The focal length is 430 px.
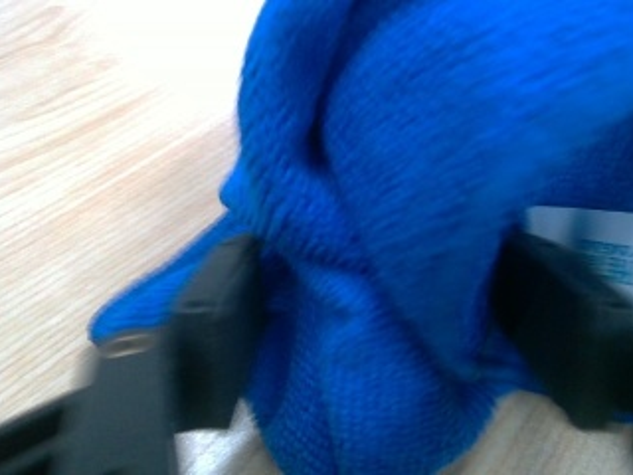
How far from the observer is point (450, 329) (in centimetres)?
7.4

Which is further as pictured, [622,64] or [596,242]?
[596,242]

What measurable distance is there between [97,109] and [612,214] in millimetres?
163

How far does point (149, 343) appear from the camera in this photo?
0.206 feet

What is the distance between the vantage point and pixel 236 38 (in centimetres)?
17.5

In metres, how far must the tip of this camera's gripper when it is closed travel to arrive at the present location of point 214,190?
0.058

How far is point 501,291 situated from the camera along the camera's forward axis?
87 millimetres

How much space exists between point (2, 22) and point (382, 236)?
7.99 inches

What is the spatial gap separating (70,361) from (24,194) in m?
0.061

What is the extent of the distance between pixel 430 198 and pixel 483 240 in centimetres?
1.0

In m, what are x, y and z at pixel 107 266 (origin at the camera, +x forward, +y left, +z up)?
(0.127, 0.060, -0.008)

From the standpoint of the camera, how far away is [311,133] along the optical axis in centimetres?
8.1

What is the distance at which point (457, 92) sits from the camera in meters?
0.062

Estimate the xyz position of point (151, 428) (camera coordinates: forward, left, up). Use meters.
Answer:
(0.049, 0.019, -0.021)

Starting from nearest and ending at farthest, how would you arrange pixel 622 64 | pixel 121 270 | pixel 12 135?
pixel 622 64, pixel 121 270, pixel 12 135

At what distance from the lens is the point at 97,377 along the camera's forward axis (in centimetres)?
5.7

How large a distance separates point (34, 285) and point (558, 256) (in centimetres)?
13.5

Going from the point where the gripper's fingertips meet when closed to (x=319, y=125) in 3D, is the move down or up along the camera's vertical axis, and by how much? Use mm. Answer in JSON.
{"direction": "up", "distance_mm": 28}

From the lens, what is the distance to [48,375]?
113mm

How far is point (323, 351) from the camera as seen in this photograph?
0.081 metres

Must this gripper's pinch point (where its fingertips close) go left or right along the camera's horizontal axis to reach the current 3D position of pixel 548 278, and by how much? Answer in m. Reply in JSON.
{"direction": "right", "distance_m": 0.026}

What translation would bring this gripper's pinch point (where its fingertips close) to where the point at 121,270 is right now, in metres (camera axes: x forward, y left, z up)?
(0.014, 0.071, -0.002)

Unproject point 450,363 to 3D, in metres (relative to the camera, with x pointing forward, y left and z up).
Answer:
(0.078, -0.025, -0.023)

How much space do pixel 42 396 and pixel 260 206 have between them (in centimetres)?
7.9

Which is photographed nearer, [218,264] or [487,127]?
[487,127]

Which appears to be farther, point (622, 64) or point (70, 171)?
point (70, 171)

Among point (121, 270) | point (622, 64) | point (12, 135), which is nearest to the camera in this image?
point (622, 64)
